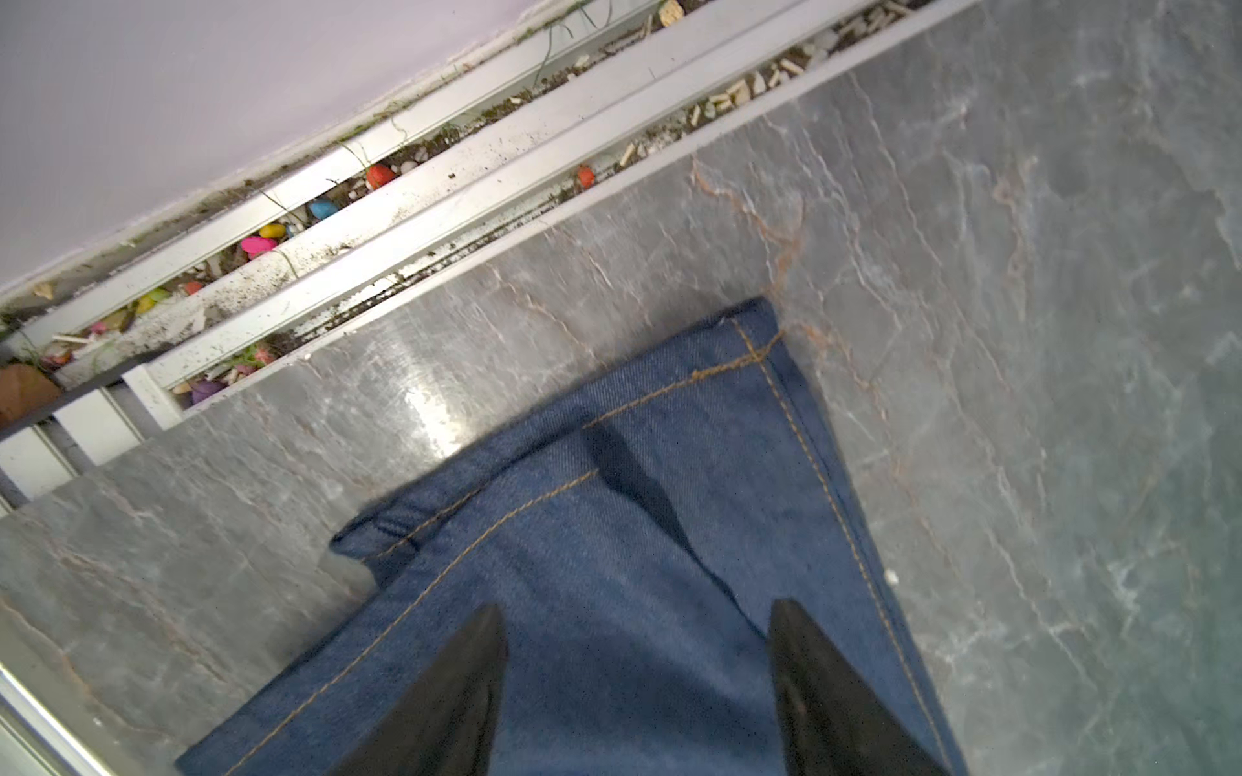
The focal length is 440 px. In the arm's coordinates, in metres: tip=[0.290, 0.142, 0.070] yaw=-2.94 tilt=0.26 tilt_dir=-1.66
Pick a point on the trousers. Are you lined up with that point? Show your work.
Trousers: pixel (657, 507)
Spot straight below the gripper: (609, 507)
Offset right in the picture ≈ 0.017 m
Offset up in the picture ≈ -0.005 m
Picture right, in the arm's axes = (cos(yaw), sin(yaw)) = (cos(-2.94), sin(-2.94)) = (-0.980, -0.200)
Picture up, in the arm's axes = (-sin(yaw), cos(yaw)) = (0.200, -0.980)
Move = offset right * picture right + offset up * picture up = 0.017 * (-0.980, -0.200) + (-0.005) * (0.200, -0.980) = (-0.018, 0.001) m
Goal = tip + move = (0.290, 0.142) + (-0.018, 0.001) = (0.272, 0.143) m
Distance to move = sqrt((-0.018)^2 + 0.001^2) = 0.018 m
Lined up (within 0.02 m)? 0.018 < 0.02, so yes
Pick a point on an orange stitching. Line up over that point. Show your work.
Orange stitching: pixel (731, 319)
Spot straight below the gripper: (609, 507)
Offset right in the picture ≈ 0.039 m
Offset up in the picture ≈ 0.058 m
Picture right, in the arm's axes = (cos(yaw), sin(yaw)) = (cos(-2.94), sin(-2.94)) = (-0.980, -0.200)
Picture up, in the arm's axes = (-sin(yaw), cos(yaw)) = (0.200, -0.980)
Move = offset right * picture right + offset up * picture up = 0.039 * (-0.980, -0.200) + 0.058 * (0.200, -0.980) = (-0.027, -0.065) m
Goal = tip + move = (0.290, 0.142) + (-0.027, -0.065) = (0.263, 0.077) m
Distance to move = sqrt((-0.027)^2 + (-0.065)^2) = 0.070 m
Lined up already (within 0.02 m)? 0.070 >= 0.02, so no
